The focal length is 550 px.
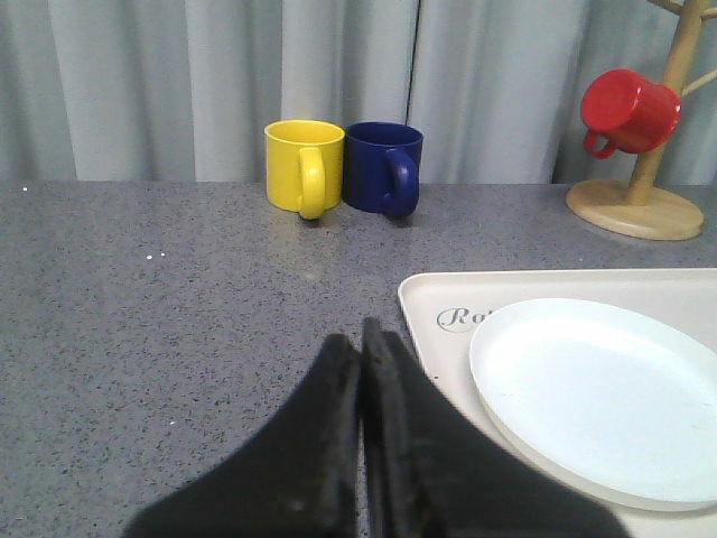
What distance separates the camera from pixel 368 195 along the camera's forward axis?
2.028 feet

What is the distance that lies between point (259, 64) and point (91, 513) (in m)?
0.502

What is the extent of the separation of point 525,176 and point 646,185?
0.143 m

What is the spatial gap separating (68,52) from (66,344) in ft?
1.147

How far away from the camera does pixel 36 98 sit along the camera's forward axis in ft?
2.114

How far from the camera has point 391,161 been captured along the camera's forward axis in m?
0.579

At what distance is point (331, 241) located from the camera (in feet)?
1.831

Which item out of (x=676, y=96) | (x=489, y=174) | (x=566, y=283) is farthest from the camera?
(x=489, y=174)

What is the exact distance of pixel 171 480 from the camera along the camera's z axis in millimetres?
304

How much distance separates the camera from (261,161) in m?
0.697

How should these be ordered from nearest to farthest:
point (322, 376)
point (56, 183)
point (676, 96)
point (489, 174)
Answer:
point (322, 376) < point (676, 96) < point (56, 183) < point (489, 174)

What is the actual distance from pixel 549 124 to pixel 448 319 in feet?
1.187

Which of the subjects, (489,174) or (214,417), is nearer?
(214,417)

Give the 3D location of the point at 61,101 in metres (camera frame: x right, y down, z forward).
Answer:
(-0.343, -0.164, 0.637)

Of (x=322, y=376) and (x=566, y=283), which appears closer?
(x=322, y=376)

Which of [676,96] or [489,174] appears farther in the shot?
[489,174]

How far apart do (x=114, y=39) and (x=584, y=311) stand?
544mm

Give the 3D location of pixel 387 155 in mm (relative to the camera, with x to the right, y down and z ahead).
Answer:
(29, -95, 584)

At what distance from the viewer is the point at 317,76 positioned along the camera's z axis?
635 millimetres

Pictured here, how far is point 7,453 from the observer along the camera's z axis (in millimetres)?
314

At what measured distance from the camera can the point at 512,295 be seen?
1.591ft

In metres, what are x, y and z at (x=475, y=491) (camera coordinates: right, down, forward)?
(0.013, 0.028, 0.063)

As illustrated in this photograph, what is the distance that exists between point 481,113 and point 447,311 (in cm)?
32.4
